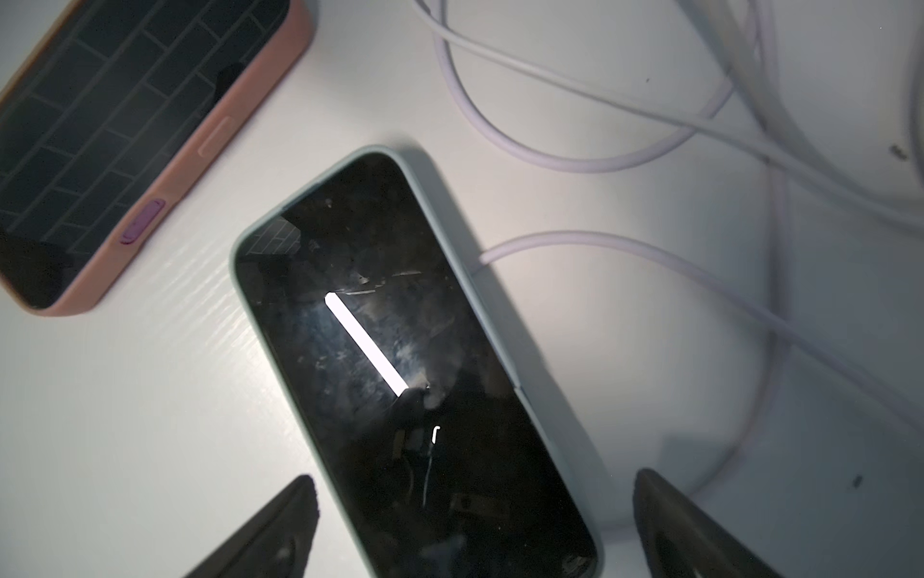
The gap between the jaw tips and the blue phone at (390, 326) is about 0.051 m.
